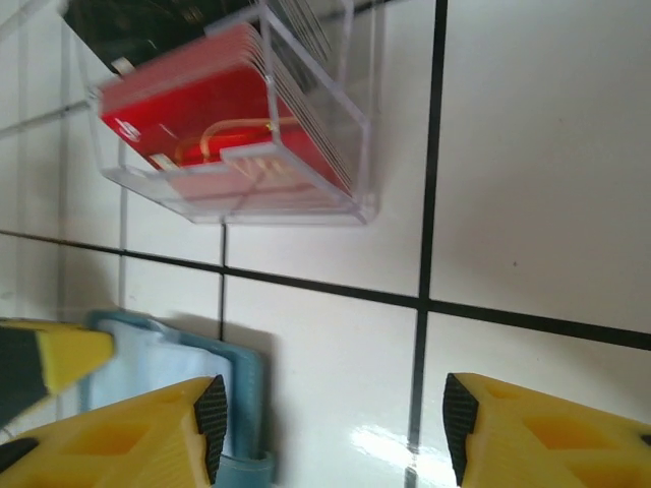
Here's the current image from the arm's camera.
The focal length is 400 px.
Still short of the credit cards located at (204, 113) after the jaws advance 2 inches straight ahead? Yes
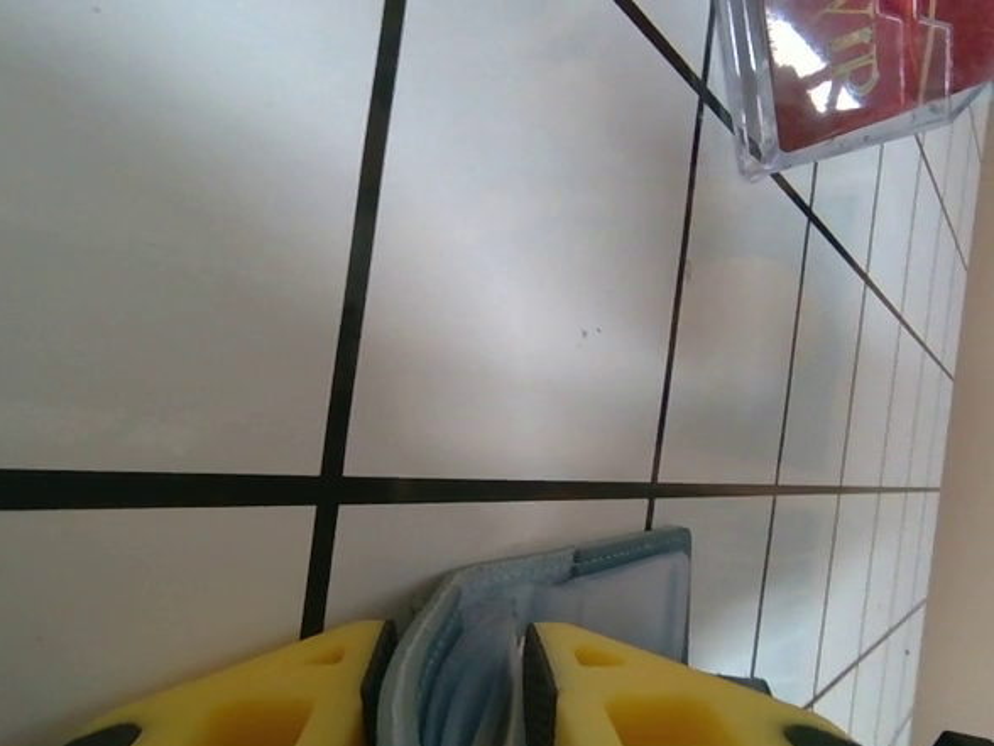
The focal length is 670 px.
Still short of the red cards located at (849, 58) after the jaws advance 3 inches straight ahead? Yes
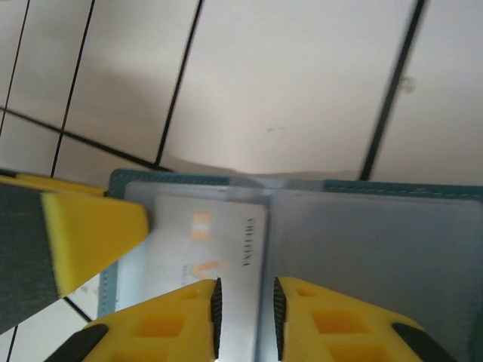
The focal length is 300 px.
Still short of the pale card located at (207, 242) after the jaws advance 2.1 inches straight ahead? No
